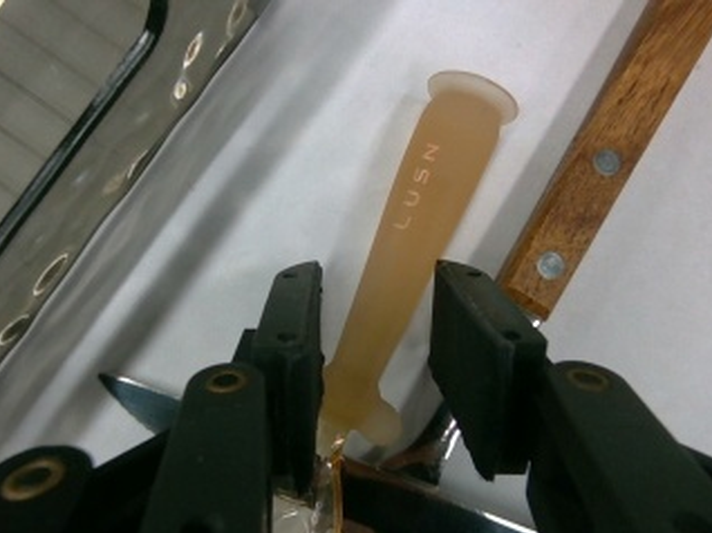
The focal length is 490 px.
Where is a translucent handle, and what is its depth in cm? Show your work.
Position in the image: (471, 108)
Opposite edges: (352, 429), (480, 78)
Apparent size = √((480 − 352)² + (429 − 78)²) = 374 px
Actual size ≈ 8.8 cm
Depth = focal length × actual size ÷ apparent size = 490 × 8.8 ÷ 374 = 11.5 cm
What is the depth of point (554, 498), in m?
0.065
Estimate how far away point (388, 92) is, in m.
0.117
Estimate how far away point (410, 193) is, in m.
0.100
